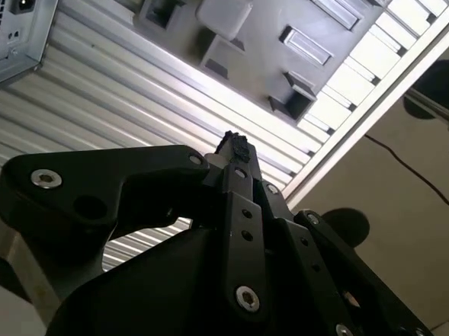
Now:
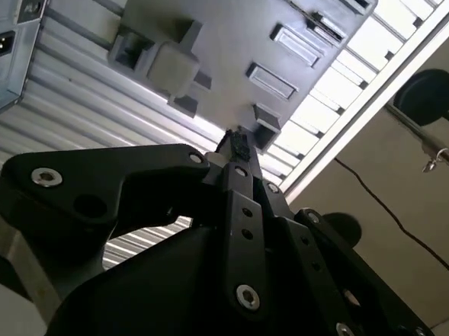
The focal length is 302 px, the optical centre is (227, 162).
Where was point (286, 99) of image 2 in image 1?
[321, 66]
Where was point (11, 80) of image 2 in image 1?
[31, 44]
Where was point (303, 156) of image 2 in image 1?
[333, 131]
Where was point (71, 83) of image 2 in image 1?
[93, 49]
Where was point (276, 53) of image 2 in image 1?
[313, 15]
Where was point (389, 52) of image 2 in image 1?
[431, 14]
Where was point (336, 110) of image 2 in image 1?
[371, 81]
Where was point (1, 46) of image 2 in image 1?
[23, 1]
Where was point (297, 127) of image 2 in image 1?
[329, 99]
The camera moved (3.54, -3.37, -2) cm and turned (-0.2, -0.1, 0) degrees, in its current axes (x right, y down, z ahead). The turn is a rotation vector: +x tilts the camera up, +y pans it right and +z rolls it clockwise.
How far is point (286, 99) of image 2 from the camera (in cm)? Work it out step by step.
Same point in image 1: (321, 66)
Lens distortion: small
Without the rotation = (321, 66) rotated by (0.2, 0.1, 0) degrees = (322, 65)
Parallax in x = 322 - 286 = 36 px
Pixels from centre = 322 - 227 = 95 px
Depth = (focal length × move right - pixels from centre × move ahead) / parallax = (302 × 3.54 - 95 × (-2)) / 36 = (1069.08 - (-190)) / 36 = 1259.08 / 36 = 35.0 cm
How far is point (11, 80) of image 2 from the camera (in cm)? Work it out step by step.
Same point in image 1: (31, 44)
Lens distortion: small
Without the rotation = (31, 44) rotated by (0.2, 0.1, 0) degrees = (31, 43)
Parallax in y = 43 - 80 = -37 px
Pixels from centre = 43 - 162 = -119 px
Depth = (focal length × move down - pixels from centre × move ahead) / parallax = (302 × (-3.37) - (-119) × (-2)) / (-37) = (-1017.74 - 238) / (-37) = -1255.74 / (-37) = 33.9 cm
